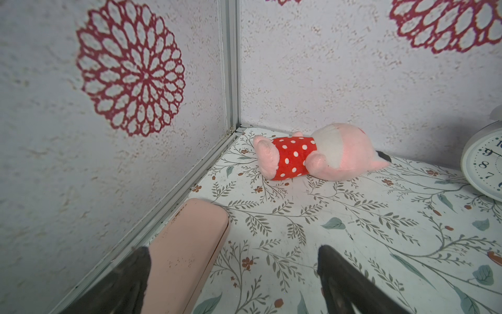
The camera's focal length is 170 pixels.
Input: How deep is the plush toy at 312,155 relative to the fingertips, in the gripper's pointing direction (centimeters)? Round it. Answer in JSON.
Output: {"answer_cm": 17}
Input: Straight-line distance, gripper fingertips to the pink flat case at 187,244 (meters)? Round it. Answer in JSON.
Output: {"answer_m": 0.12}
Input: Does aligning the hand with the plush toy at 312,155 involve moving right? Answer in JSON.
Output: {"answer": true}
